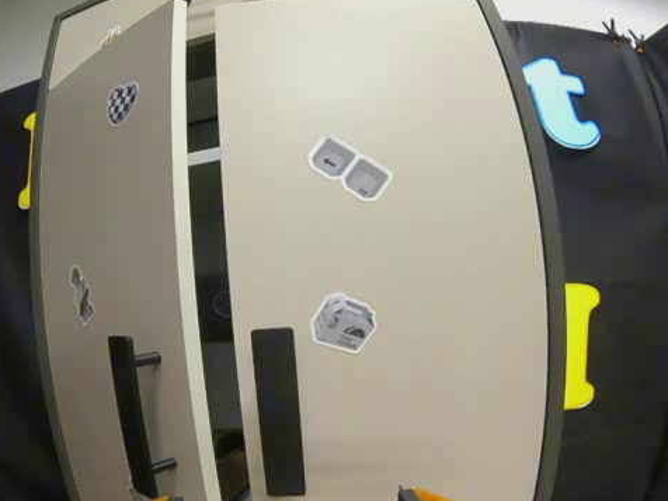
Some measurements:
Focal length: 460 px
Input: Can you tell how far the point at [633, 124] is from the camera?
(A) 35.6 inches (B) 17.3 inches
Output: A
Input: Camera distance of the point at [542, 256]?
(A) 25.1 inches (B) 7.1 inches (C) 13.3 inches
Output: C
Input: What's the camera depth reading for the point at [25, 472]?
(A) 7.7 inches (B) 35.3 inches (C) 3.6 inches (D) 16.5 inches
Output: B
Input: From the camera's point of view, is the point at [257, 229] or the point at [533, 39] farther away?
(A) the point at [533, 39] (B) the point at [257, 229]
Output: A
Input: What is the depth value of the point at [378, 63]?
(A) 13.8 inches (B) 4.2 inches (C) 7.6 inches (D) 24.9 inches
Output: A
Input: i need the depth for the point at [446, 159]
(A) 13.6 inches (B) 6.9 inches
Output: A
